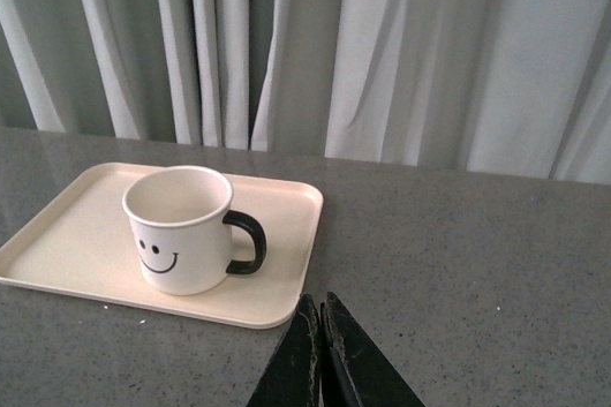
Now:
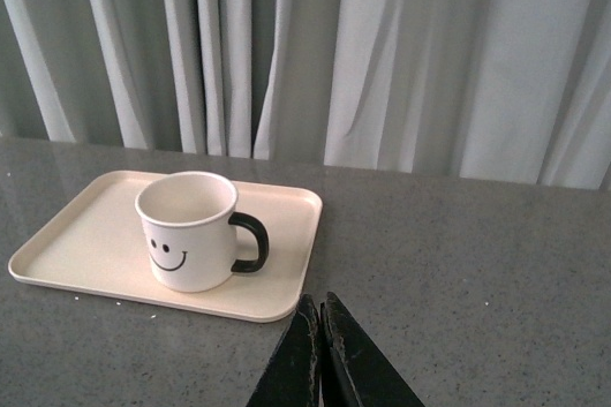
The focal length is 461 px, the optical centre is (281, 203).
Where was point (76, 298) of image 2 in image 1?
[61, 301]
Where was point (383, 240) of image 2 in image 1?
[387, 238]
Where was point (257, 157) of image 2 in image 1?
[255, 148]
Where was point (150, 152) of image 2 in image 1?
[143, 143]
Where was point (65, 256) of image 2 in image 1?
[50, 255]
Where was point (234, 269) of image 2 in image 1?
[229, 270]
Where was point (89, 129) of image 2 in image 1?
[79, 119]
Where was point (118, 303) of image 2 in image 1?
[105, 307]
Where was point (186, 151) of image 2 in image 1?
[180, 142]
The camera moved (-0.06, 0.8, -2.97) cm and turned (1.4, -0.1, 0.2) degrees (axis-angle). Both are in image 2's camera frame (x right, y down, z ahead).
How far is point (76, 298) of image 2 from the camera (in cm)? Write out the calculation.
In image 1: (61, 301)
Lens distortion: small
Without the rotation = (61, 301) rotated by (-1.4, 0.1, -0.2) degrees = (61, 314)
Shift in y = 314 - 298 = 16 px
Pixels from centre = 314 - 203 = 111 px
Depth = (focal length × move down - pixels from centre × move ahead) / shift = (461 × 0.8 - 111 × (-2.97)) / 16 = (368.8 - (-329.67)) / 16 = 698.47 / 16 = 43.7 cm
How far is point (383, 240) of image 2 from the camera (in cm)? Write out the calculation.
In image 1: (387, 238)
Lens distortion: small
Without the rotation = (387, 238) rotated by (-1.4, 0.1, -0.2) degrees = (388, 249)
Shift in y = 249 - 240 = 9 px, too small to triangulate
Estimated depth ≈ 52.2 cm
